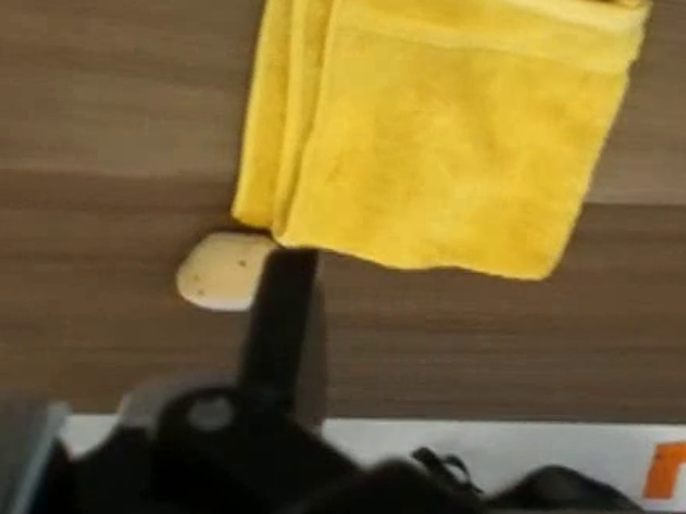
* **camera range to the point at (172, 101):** 23 in.
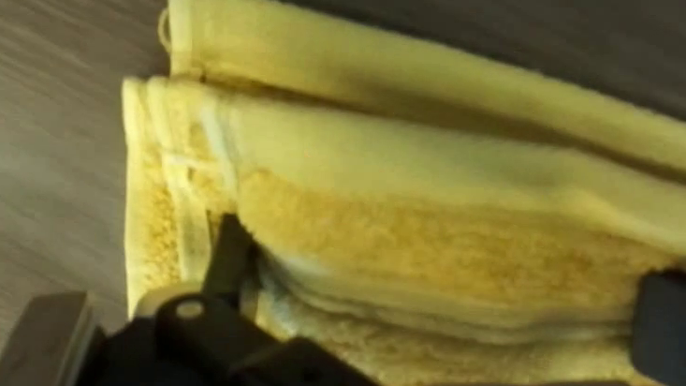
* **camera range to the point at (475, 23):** 5 in.
